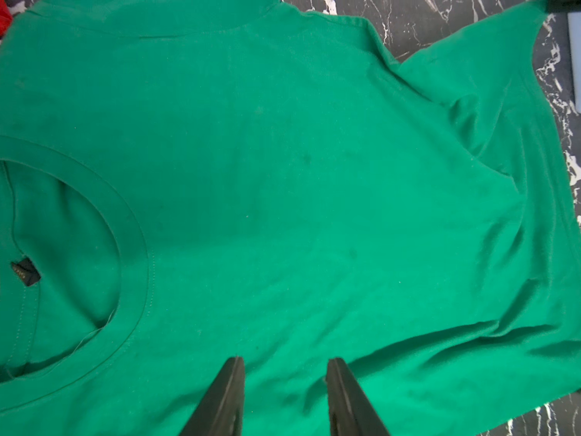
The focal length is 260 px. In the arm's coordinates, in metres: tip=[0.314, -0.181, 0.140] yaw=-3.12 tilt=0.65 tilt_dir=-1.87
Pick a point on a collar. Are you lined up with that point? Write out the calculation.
Collar: at (133, 247)
Going straight down, the gripper lands at: (252, 311)
Offset right in the picture ≈ -0.093 m
Offset up in the picture ≈ 0.049 m
Picture right, in the arm's axes = (cos(yaw), sin(yaw)) = (cos(-3.12), sin(-3.12)) = (-1.000, -0.022)
Picture up, in the arm's axes = (-sin(yaw), cos(yaw)) = (0.022, -1.000)
Move = offset right * picture right + offset up * picture up = -0.093 * (-1.000, -0.022) + 0.049 * (0.022, -1.000) = (0.094, -0.047) m
Goal = tip + move = (0.314, -0.181) + (0.094, -0.047) = (0.408, -0.228) m
Distance to move = sqrt(0.094^2 + (-0.047)^2) = 0.105 m
Lined up (within 0.02 m)? 0.105 >= 0.02, so no
